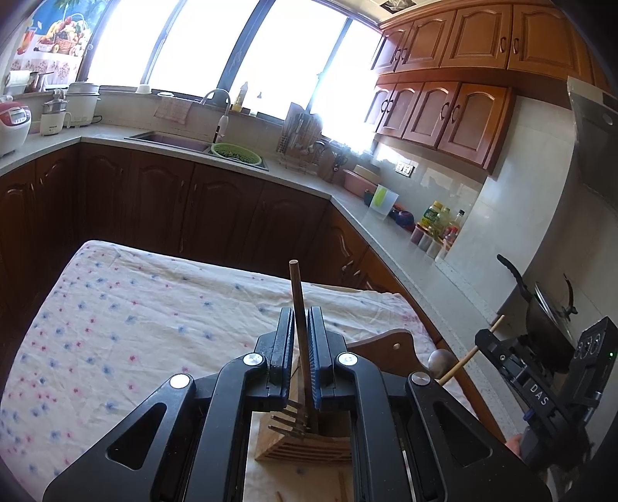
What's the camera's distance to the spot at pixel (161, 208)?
41.3 inches
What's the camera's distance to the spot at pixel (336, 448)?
5.7 inches
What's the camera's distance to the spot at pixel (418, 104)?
39.8 inches
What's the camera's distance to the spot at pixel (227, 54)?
48.2 inches
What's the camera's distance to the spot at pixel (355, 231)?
37.3 inches
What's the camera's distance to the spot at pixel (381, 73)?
47.8 inches
